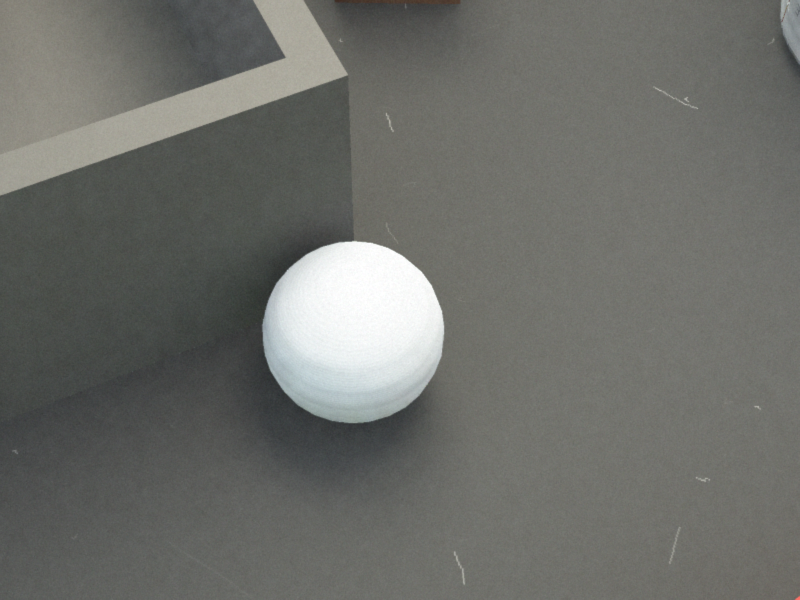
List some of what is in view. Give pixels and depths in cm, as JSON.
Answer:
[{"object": "ball", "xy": [353, 332], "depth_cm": 27.8}]

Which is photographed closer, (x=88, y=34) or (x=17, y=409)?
(x=17, y=409)

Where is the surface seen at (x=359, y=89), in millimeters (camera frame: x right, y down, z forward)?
(-11, -56, 362)

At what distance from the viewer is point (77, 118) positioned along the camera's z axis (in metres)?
0.35

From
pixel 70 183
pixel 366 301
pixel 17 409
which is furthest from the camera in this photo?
pixel 17 409

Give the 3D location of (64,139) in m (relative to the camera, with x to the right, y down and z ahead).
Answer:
(-0.063, -0.030, 0.256)

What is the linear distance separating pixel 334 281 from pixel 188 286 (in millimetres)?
37

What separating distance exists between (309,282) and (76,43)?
0.413 feet

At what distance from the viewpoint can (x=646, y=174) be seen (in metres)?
0.35

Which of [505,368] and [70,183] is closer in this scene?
[70,183]

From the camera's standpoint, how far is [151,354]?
0.31m

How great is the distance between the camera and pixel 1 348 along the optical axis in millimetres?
286

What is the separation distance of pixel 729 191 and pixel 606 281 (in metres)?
0.04

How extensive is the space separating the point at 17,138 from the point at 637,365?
0.17m

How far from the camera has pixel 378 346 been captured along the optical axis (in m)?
0.28

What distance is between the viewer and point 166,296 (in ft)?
0.98

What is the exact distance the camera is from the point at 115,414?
309 millimetres

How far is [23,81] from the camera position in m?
0.36
